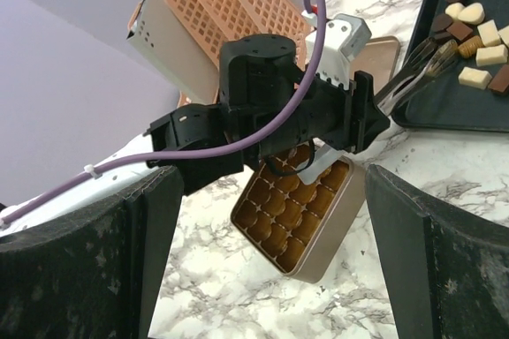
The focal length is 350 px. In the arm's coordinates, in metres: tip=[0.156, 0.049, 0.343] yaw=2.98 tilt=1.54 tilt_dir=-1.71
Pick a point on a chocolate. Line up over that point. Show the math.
Chocolate: at (507, 76)
Going straight down, the gripper lands at: (492, 299)
Gap right in the image ~ 0.108 m
Gap up in the image ~ 0.235 m
Image right, in the arm's axes = (cos(yaw), sin(yaw)) = (cos(2.98), sin(2.98)) = (-0.987, 0.161)
Image up, in the arm's axes = (-sin(yaw), cos(yaw)) = (-0.161, -0.987)
Move = gap right * image right + gap up * image up = 0.108 * (-0.987, 0.161) + 0.235 * (-0.161, -0.987) = (-0.144, -0.215) m
Goal = tip + move = (0.156, 0.049) + (-0.144, -0.215) = (0.012, -0.166) m
Distance to move = sqrt((-0.144)**2 + (-0.215)**2) = 0.259 m
Lined up to begin with (within 0.02 m)? 0.259 >= 0.02, so no
